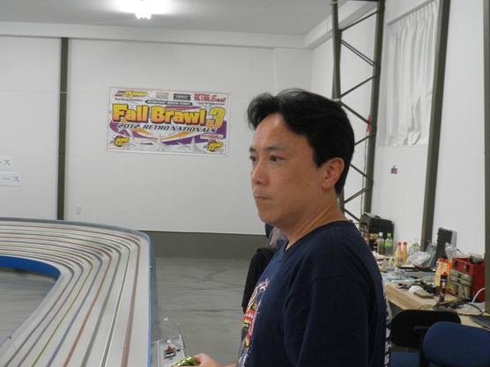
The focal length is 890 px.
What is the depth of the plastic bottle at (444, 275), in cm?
605.0
